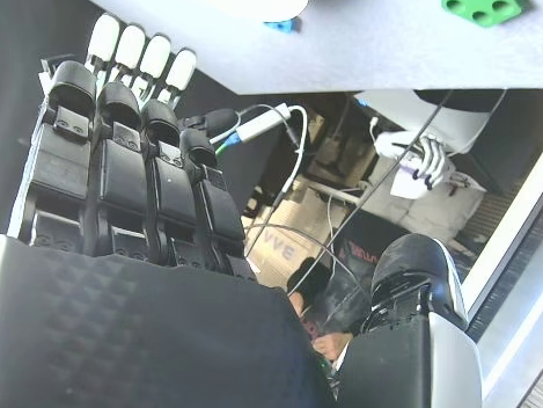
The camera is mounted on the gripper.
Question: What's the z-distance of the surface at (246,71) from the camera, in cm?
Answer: It's 71.7 centimetres away.

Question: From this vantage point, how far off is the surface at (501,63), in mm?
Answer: 345 millimetres, roughly.

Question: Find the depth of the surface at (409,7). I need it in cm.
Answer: Roughly 33.7 centimetres from the viewpoint.

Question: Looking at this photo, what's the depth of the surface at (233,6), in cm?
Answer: The surface at (233,6) sits about 38.8 centimetres away.

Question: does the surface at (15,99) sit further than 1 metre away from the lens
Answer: no

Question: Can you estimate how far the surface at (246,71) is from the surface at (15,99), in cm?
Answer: Around 47.7 centimetres.

